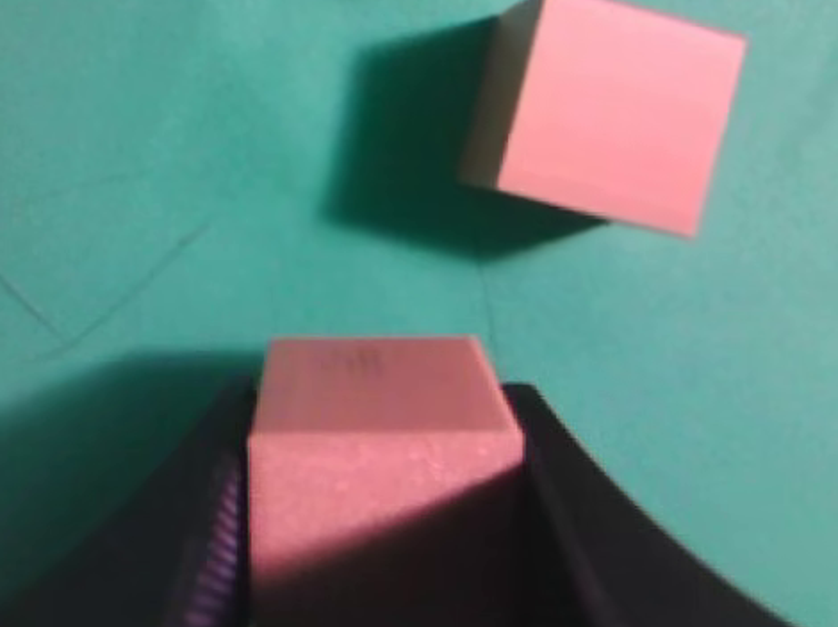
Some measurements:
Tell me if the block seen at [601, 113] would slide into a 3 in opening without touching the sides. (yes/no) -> Yes.
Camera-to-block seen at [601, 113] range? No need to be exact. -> 5 in.
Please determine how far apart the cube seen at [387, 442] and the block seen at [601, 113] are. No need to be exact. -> Roughly 2 in in a straight line.
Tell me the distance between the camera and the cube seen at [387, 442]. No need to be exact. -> About 4 in.
